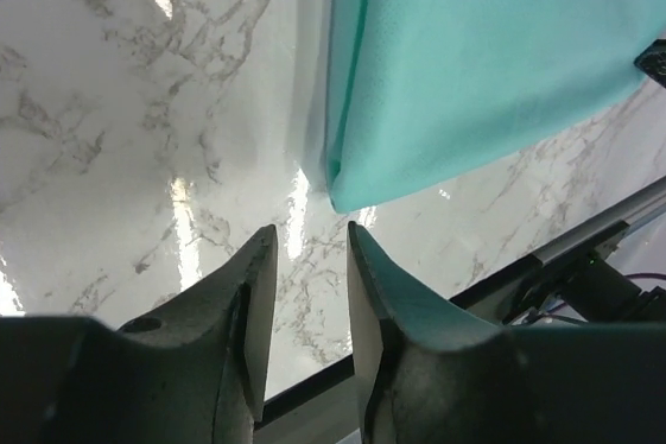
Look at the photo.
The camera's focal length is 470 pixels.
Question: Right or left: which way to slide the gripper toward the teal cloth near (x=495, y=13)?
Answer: right

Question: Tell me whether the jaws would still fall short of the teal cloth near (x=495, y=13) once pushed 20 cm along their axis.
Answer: no

